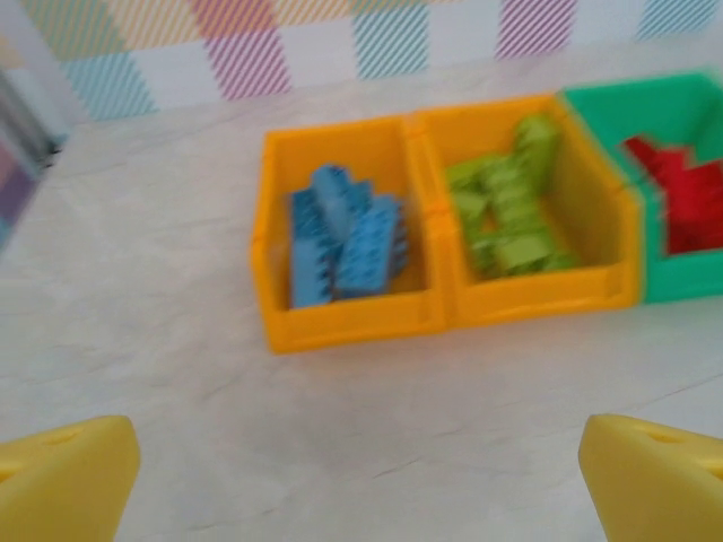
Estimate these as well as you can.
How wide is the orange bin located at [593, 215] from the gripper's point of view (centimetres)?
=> ~12 cm.
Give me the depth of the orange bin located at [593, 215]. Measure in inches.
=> ~12 in.
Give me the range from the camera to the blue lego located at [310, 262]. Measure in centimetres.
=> ~33 cm.
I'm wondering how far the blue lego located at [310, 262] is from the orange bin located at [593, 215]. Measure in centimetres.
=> ~20 cm.
